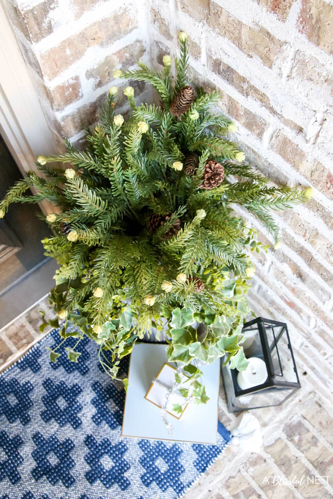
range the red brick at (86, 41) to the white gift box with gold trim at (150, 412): 0.896 m
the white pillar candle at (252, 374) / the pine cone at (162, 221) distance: 0.502 m
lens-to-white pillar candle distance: 1.456 m
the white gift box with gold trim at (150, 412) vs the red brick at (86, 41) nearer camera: the red brick
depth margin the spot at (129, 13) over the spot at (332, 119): 0.167 m
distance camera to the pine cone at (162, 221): 1.197 m
